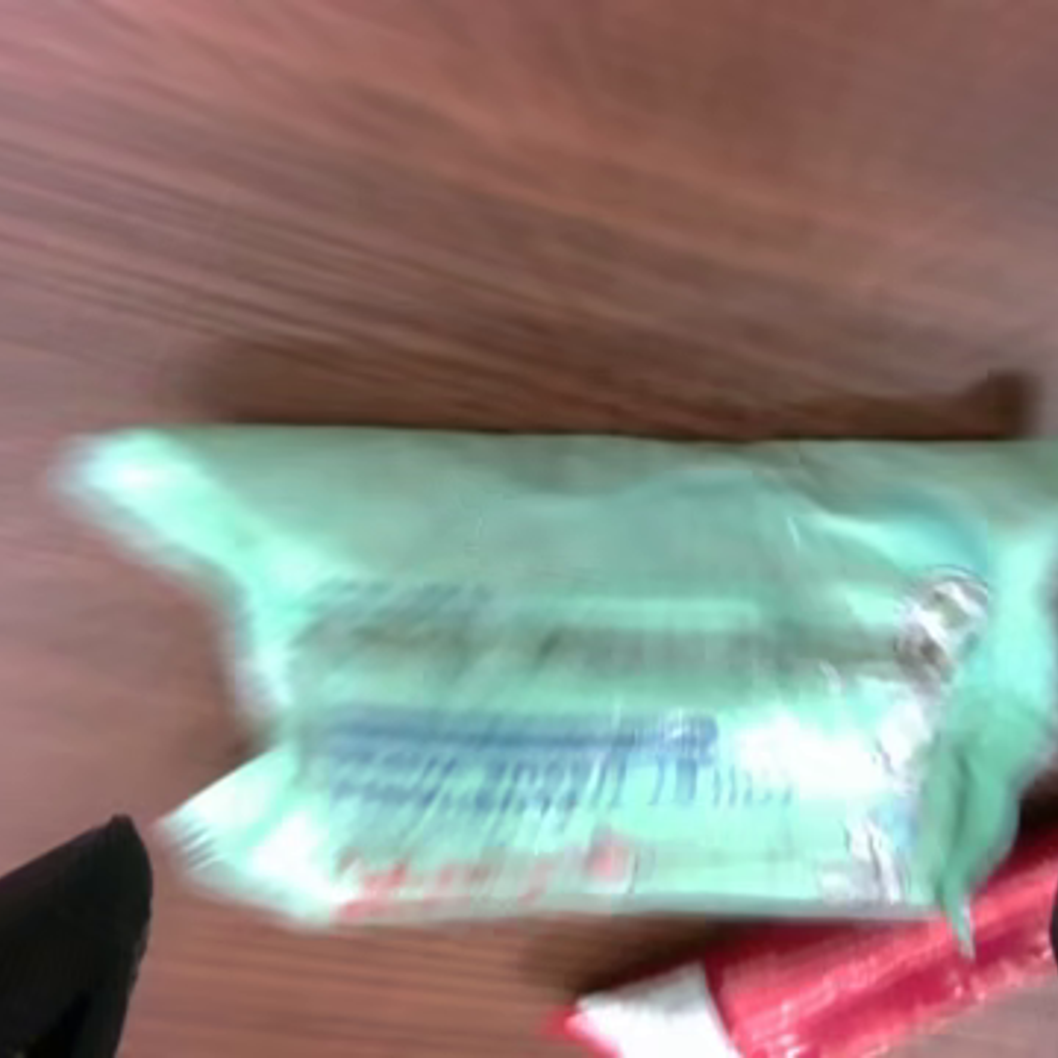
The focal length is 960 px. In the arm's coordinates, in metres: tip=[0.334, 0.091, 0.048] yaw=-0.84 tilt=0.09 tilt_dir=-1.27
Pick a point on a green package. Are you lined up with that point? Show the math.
Green package: pixel (648, 674)
Where the gripper would land: (577, 640)
Error right in the picture ≈ 0.010 m
Error up in the picture ≈ -0.006 m
Picture right, in the arm's axes = (cos(yaw), sin(yaw)) = (cos(-0.84), sin(-0.84)) = (0.667, -0.745)
Picture up, in the arm's axes = (-sin(yaw), cos(yaw)) = (0.745, 0.667)
Move = error right * picture right + error up * picture up = 0.010 * (0.667, -0.745) + (-0.006) * (0.745, 0.667) = (0.002, -0.011) m
New position = tip + move = (0.334, 0.091) + (0.002, -0.011) = (0.336, 0.080) m
Distance to move = sqrt(0.002^2 + (-0.011)^2) = 0.011 m
Lined up (within 0.02 m)? 0.011 < 0.02, so yes
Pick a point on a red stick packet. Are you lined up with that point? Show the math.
Red stick packet: pixel (818, 988)
Where the gripper would land: (577, 640)
Error right in the picture ≈ 0.045 m
Error up in the picture ≈ -0.086 m
Picture right, in the arm's axes = (cos(yaw), sin(yaw)) = (cos(-0.84), sin(-0.84)) = (0.667, -0.745)
Picture up, in the arm's axes = (-sin(yaw), cos(yaw)) = (0.745, 0.667)
Move = error right * picture right + error up * picture up = 0.045 * (0.667, -0.745) + (-0.086) * (0.745, 0.667) = (-0.034, -0.091) m
New position = tip + move = (0.334, 0.091) + (-0.034, -0.091) = (0.300, 0.000) m
Distance to move = sqrt((-0.034)^2 + (-0.091)^2) = 0.097 m
Lined up (within 0.02 m)? 0.097 >= 0.02, so no
